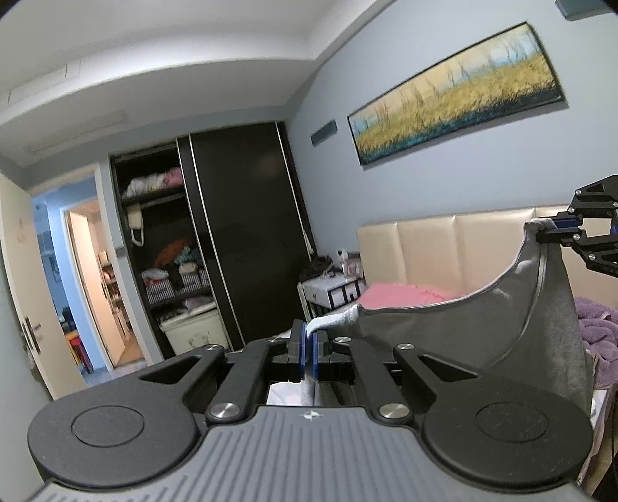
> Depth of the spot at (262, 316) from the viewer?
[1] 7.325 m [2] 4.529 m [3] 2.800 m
3
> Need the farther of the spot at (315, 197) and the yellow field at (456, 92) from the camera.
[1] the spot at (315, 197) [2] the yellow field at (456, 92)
1
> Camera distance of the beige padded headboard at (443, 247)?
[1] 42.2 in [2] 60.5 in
2
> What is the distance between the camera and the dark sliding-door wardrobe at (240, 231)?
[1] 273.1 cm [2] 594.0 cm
1
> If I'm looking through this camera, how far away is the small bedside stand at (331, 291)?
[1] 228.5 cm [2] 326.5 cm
1
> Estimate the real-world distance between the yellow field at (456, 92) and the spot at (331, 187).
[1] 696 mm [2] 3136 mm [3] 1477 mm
3
